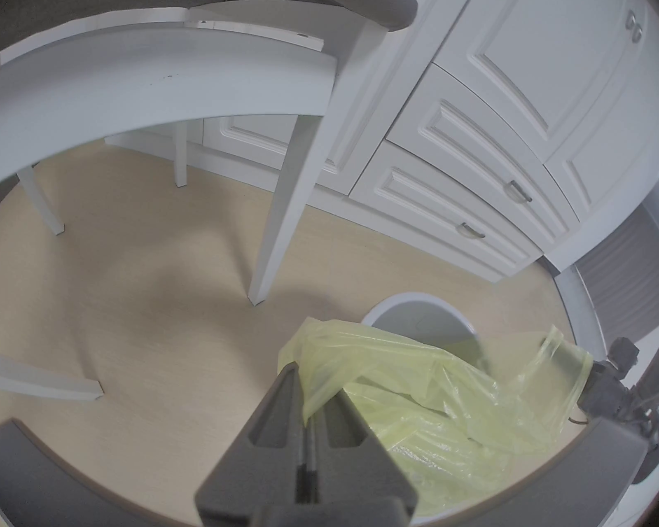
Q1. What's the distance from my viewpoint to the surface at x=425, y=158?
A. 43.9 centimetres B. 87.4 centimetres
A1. A. 43.9 centimetres

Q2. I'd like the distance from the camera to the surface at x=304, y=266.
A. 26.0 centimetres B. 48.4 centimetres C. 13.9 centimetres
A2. B. 48.4 centimetres

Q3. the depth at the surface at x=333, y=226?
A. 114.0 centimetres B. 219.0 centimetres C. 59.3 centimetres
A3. C. 59.3 centimetres

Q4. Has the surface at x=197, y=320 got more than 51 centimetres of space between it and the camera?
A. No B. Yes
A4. A. No

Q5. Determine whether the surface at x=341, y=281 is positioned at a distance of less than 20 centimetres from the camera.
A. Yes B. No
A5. B. No

